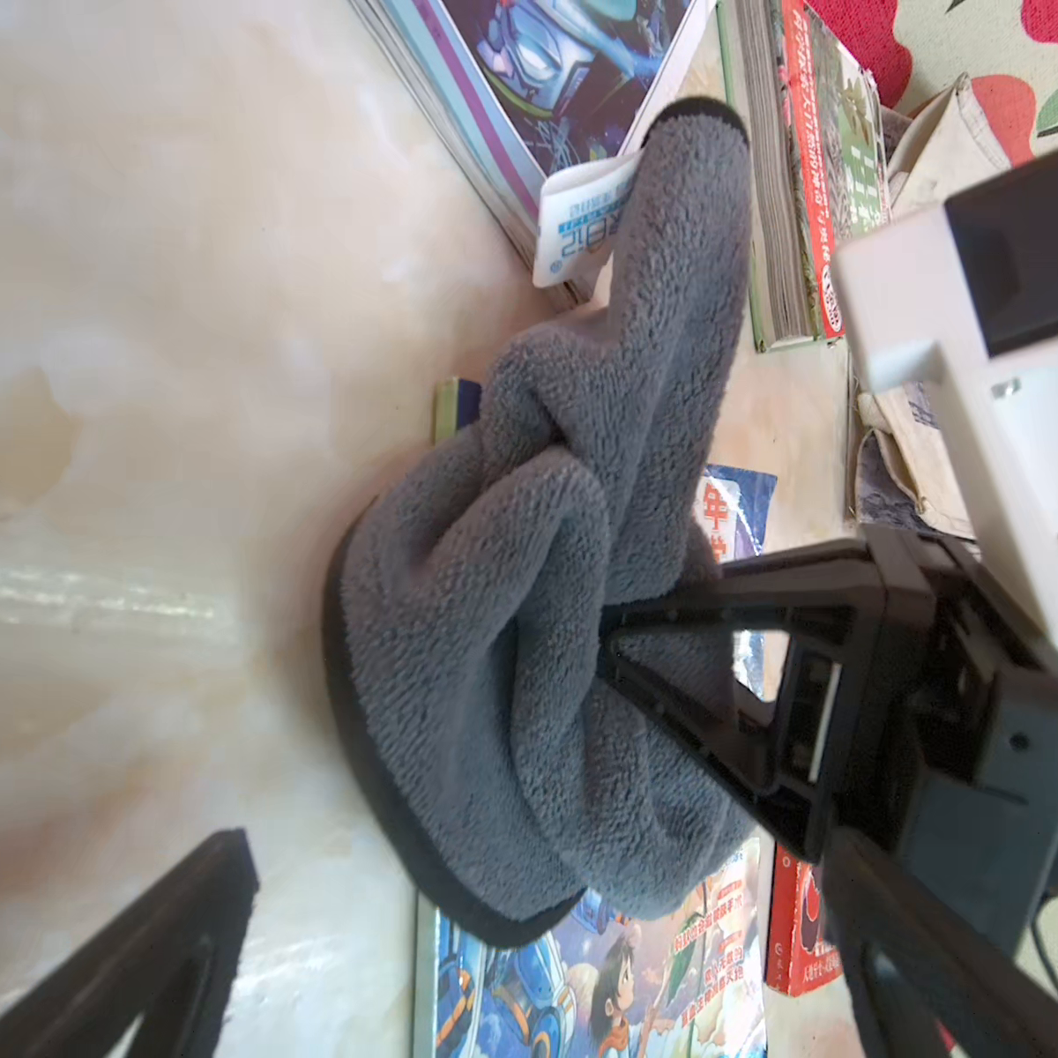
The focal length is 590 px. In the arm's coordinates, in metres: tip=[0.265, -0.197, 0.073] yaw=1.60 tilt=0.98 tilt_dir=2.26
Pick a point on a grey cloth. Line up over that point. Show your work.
Grey cloth: pixel (534, 795)
Going straight down, the gripper lands at: (364, 782)
Gap right in the picture ≈ 0.037 m
Gap up in the picture ≈ -0.009 m
Picture right, in the arm's axes = (cos(yaw), sin(yaw)) = (cos(1.60), sin(1.60)) = (-0.029, 1.000)
Picture up, in the arm's axes = (-sin(yaw), cos(yaw)) = (-1.000, -0.029)
Move = gap right · picture right + gap up · picture up = 0.037 · (-0.029, 1.000) + (-0.009) · (-1.000, -0.029) = (0.008, 0.037) m
Target = tip + move = (0.265, -0.197) + (0.008, 0.037) = (0.273, -0.160) m
Distance to move = √(0.008² + 0.037²) = 0.038 m
Already lined up (within 0.02 m)? 0.038 ≥ 0.02, so no
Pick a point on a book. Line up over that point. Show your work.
Book: pixel (629, 986)
Going straight down, the gripper lands at: (364, 782)
Gap right in the picture ≈ 0.117 m
Gap up in the picture ≈ -0.099 m
Picture right, in the arm's axes = (cos(yaw), sin(yaw)) = (cos(1.60), sin(1.60)) = (-0.029, 1.000)
Picture up, in the arm's axes = (-sin(yaw), cos(yaw)) = (-1.000, -0.029)
Move = gap right · picture right + gap up · picture up = 0.117 · (-0.029, 1.000) + (-0.099) · (-1.000, -0.029) = (0.096, 0.120) m
Target = tip + move = (0.265, -0.197) + (0.096, 0.120) = (0.361, -0.077) m
Distance to move = √(0.096² + 0.120²) = 0.154 m
Already lined up (within 0.02 m)? 0.154 ≥ 0.02, so no
